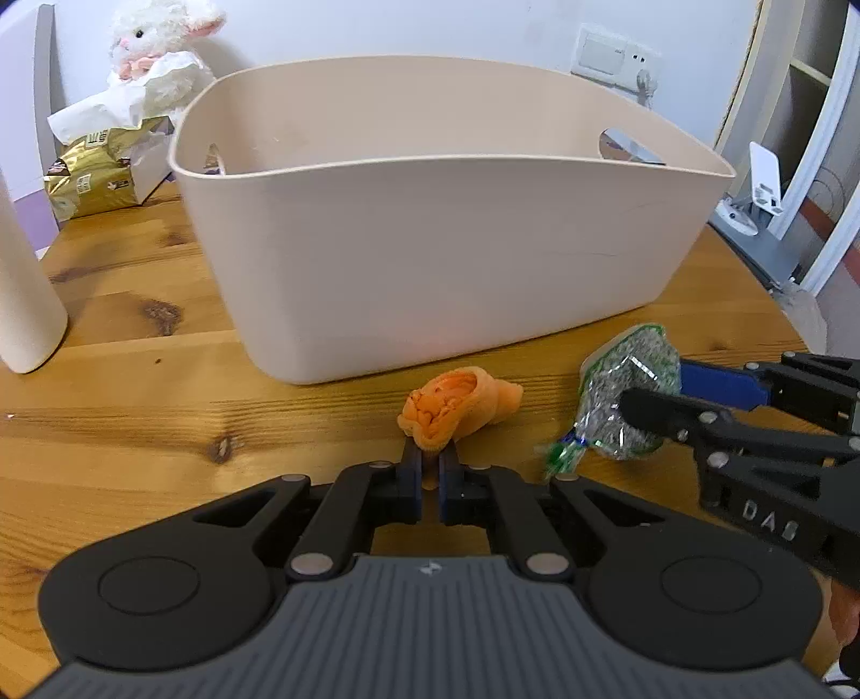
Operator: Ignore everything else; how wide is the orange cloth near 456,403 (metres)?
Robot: 0.026 metres
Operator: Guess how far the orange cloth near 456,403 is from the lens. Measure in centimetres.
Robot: 14.8 centimetres
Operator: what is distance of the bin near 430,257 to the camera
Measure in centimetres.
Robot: 13.6 centimetres
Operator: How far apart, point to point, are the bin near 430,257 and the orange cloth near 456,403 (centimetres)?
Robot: 5.4 centimetres
